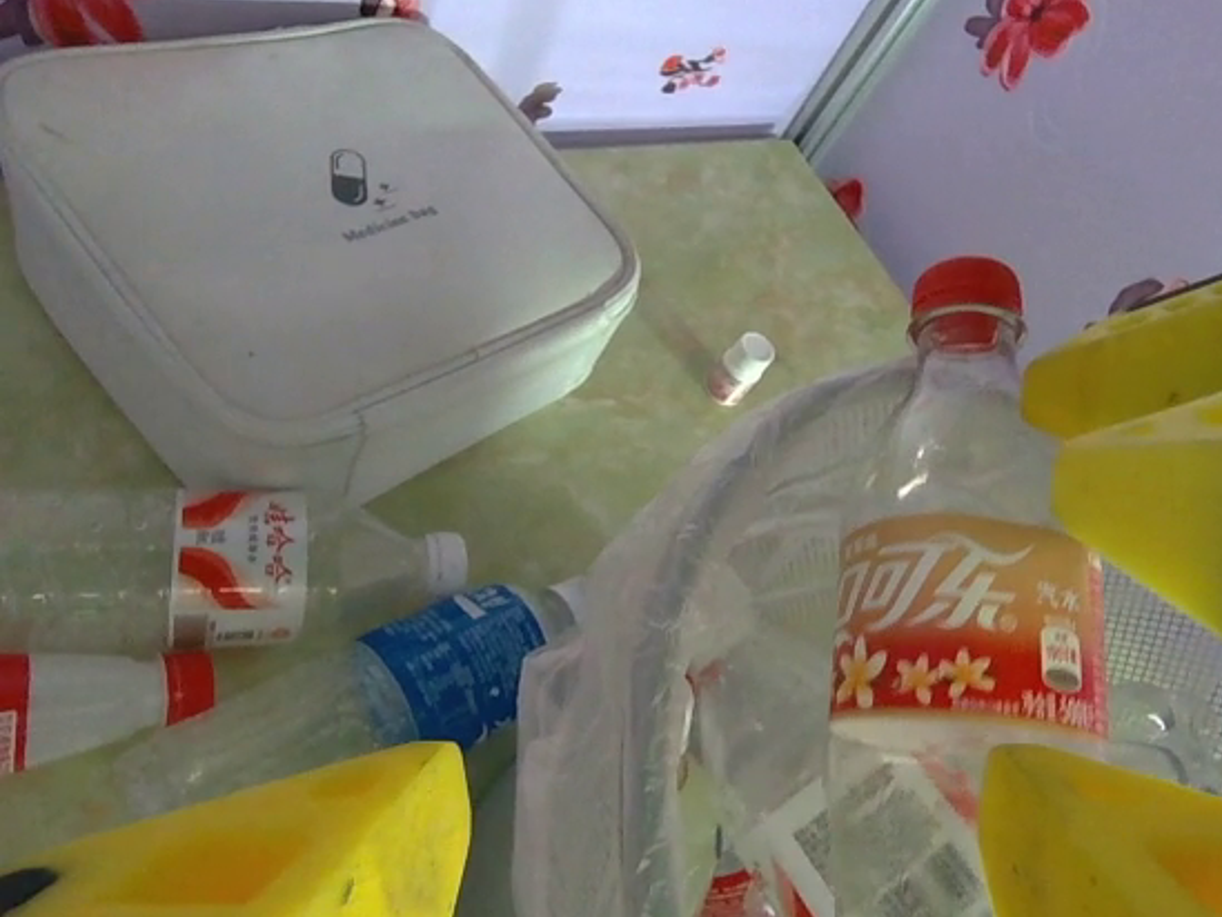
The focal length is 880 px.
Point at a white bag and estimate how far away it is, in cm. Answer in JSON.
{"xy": [312, 237], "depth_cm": 41.2}
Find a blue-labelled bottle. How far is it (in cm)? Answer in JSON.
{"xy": [446, 671], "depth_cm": 36.6}
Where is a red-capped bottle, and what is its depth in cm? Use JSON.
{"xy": [969, 593], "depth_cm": 18.7}
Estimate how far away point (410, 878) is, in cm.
7.8
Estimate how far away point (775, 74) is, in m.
0.778
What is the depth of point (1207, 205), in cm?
64.3
